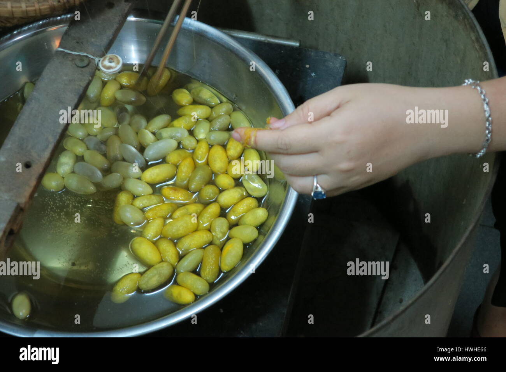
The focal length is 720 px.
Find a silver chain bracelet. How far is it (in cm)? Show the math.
Pixel: (487, 116)
Edges: (476, 81), (484, 154)
Apparent size = sqrt((484 - 476)**2 + (154 - 81)**2) = 73 px
Real size ~ 5.6 cm
Distance = focal length * real size / apparent size = 720 * 5.6 / 73 = 55.2 cm
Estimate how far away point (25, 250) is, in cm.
67.0
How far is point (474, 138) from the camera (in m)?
0.550
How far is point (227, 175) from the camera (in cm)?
71.7
